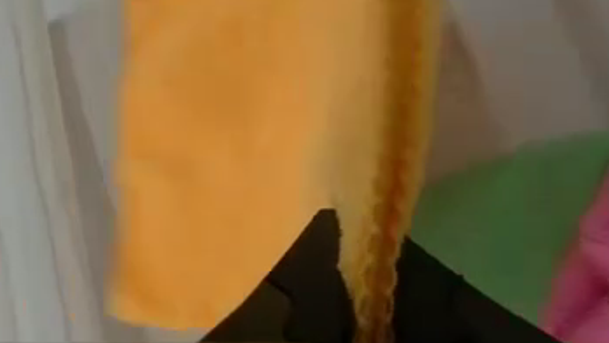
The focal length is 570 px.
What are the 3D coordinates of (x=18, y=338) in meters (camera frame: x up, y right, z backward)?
(-0.097, -0.166, -0.331)

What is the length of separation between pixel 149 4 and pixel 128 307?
17.2cm

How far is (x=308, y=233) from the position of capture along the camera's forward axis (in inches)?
3.65

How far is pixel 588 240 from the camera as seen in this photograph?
181 millimetres

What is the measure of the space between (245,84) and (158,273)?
11.0 cm

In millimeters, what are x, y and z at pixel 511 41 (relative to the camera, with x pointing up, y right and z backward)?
(60, 96, -258)

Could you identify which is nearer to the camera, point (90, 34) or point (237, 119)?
point (237, 119)

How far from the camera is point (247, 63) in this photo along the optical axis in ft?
0.983

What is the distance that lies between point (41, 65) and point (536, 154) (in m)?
0.299

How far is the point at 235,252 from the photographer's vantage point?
11.38 inches

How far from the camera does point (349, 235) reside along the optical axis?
0.300 feet

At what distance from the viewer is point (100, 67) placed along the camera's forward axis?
0.341 m

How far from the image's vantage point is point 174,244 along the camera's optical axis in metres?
0.302

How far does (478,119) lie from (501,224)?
2.25 inches

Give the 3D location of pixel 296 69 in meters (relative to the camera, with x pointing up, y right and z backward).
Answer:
(0.053, -0.004, -0.289)

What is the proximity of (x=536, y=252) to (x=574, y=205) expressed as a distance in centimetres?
2.3

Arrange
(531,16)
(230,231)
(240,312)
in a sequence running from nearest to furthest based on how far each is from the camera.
(240,312) < (531,16) < (230,231)

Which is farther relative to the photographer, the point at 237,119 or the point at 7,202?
the point at 7,202

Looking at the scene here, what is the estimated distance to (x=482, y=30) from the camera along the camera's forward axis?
263 mm

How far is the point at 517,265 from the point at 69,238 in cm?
24.5

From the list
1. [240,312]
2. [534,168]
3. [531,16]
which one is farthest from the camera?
[531,16]

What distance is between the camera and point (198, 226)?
0.298 meters

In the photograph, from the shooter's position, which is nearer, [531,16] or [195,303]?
[531,16]
